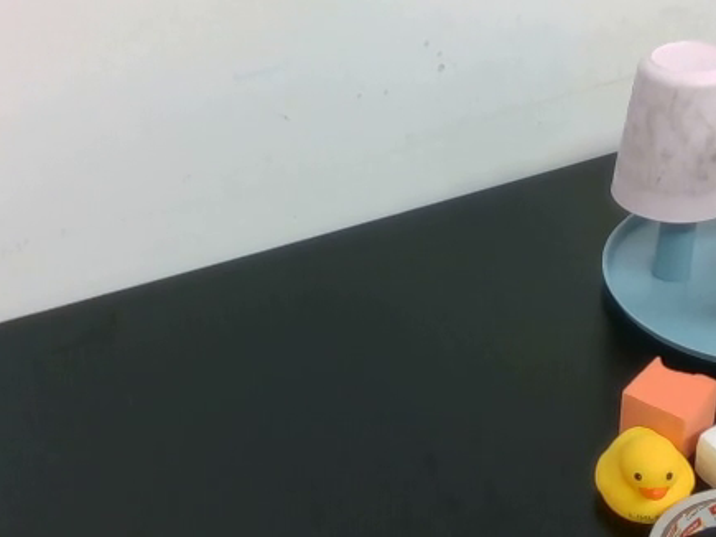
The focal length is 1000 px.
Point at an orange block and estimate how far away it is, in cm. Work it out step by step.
Location: (670, 402)
Edges: (626, 389), (713, 422)
Size in pixels = sqrt((713 - 626)**2 + (422 - 389)**2) = 93 px
Real size ~ 4.9 cm
Distance from the camera = focal length * real size / size in pixels = 1000 * 4.9 / 93 = 52.7 cm
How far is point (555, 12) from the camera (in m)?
0.731
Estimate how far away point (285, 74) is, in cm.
66.4
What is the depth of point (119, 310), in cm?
66.2
